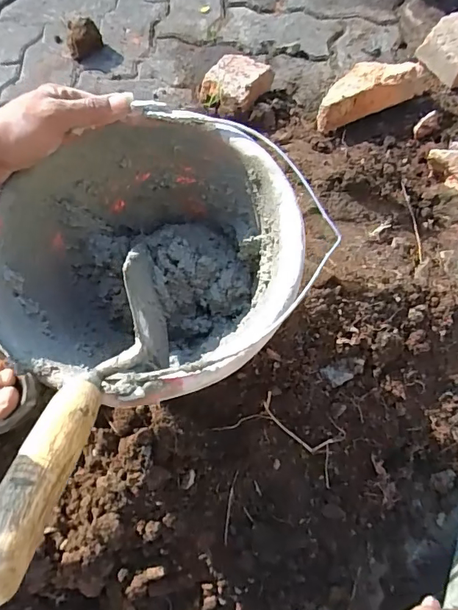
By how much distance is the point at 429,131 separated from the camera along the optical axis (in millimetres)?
738

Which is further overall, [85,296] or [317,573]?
[317,573]

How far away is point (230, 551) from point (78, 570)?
6.04 inches

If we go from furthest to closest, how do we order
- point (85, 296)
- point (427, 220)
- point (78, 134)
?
point (427, 220), point (85, 296), point (78, 134)

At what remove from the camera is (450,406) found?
0.55m

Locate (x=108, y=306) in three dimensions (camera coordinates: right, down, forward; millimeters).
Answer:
(-122, 2, 452)

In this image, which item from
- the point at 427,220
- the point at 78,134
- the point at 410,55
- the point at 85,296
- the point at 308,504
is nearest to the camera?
the point at 78,134

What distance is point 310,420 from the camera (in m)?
0.49

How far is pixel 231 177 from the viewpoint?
1.289 feet

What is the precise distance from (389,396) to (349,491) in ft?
0.37

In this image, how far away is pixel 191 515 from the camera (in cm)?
46.5

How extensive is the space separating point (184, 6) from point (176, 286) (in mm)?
743

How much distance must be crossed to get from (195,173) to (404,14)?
73.5cm

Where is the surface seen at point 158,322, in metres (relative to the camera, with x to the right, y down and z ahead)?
(-0.060, 0.014, 0.379)

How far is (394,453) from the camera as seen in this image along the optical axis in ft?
1.71

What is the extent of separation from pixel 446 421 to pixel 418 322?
12.2 cm

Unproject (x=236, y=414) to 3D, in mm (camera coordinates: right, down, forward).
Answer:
(8, 119, 491)

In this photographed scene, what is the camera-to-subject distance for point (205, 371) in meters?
0.31

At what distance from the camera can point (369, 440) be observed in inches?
19.52

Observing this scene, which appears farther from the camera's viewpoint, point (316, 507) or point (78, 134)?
point (316, 507)

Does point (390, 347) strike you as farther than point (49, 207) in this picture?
Yes

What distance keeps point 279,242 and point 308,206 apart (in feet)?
0.80

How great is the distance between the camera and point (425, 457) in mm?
537
